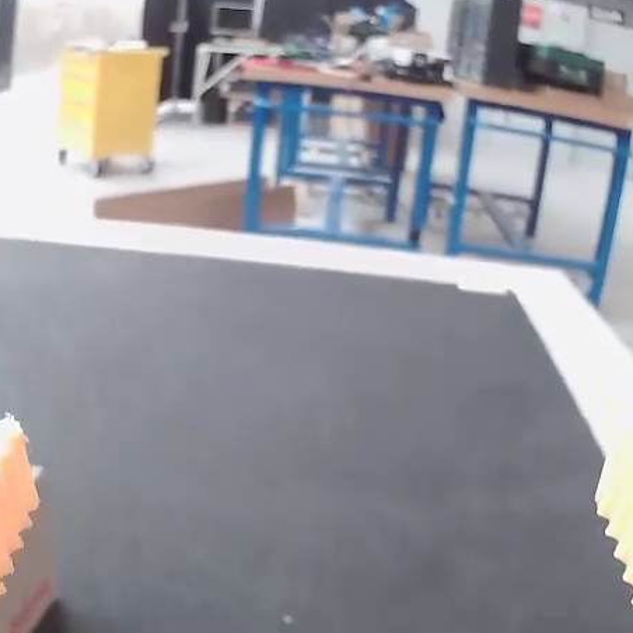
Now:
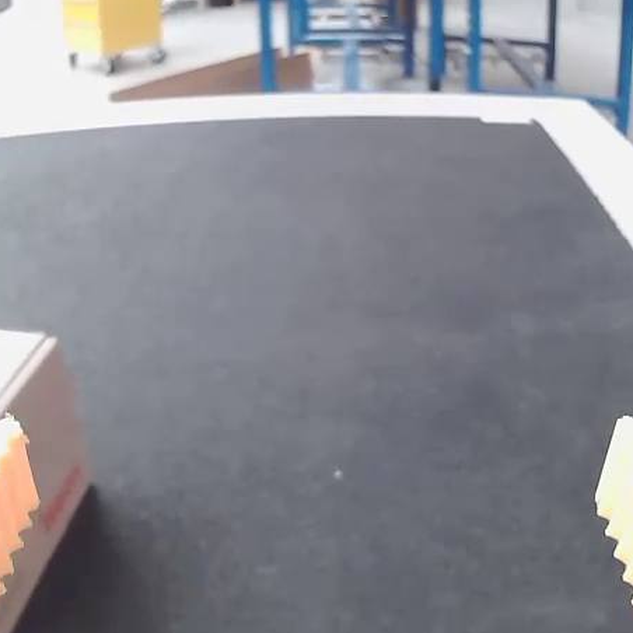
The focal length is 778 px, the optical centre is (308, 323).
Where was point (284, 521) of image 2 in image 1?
out of view
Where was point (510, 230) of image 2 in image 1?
[473, 404]
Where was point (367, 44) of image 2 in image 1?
[353, 183]
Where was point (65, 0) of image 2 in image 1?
[64, 93]
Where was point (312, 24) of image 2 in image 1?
[302, 156]
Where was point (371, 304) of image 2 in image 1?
[333, 466]
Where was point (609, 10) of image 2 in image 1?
[600, 168]
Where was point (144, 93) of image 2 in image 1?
[132, 208]
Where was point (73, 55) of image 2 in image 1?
[63, 152]
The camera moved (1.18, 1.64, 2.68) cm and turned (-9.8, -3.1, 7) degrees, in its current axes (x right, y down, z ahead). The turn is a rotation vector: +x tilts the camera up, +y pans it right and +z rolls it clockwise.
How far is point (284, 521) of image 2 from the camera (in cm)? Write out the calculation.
Same point in image 1: out of view, so can't triangulate
Estimated depth ≈ 35.7 cm
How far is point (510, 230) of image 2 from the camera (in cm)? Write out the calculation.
Same point in image 1: (473, 404)
Lens distortion: too large to triangulate
Estimated depth ≈ 63.3 cm
